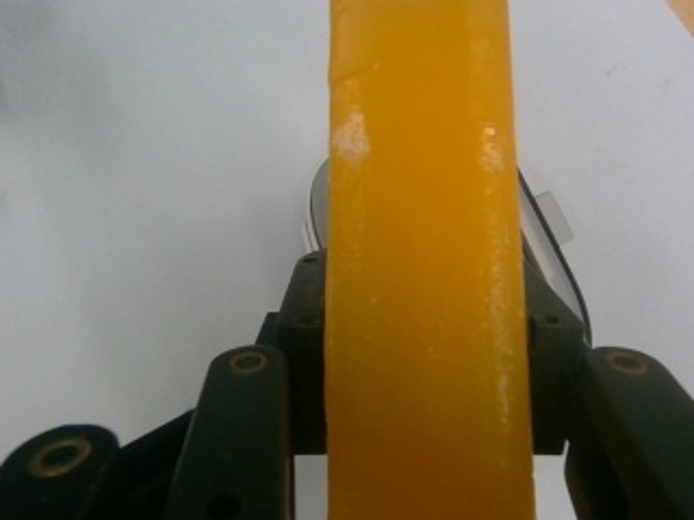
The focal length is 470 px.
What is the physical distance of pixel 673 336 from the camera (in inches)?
8.49

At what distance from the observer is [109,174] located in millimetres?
248

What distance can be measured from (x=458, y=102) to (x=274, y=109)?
0.645 ft

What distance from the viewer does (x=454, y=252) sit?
70 mm

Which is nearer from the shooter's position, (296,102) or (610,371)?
(610,371)

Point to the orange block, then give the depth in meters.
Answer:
(419, 261), 0.070 meters

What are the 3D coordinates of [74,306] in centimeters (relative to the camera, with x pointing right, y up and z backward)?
(-13.2, -2.3, -23.4)

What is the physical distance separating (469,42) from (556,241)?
0.108m

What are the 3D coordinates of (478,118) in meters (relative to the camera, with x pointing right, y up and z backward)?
(0.020, 0.022, -0.072)

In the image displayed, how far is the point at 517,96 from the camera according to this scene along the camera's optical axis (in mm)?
247

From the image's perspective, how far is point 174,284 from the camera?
0.233 metres

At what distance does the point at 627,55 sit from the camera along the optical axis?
250 mm

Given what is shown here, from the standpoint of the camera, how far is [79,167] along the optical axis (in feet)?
0.820

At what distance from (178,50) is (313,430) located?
9.81 inches

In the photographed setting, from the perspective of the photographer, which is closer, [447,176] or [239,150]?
[447,176]

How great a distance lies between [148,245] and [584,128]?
9.13 inches

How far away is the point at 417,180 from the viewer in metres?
0.072
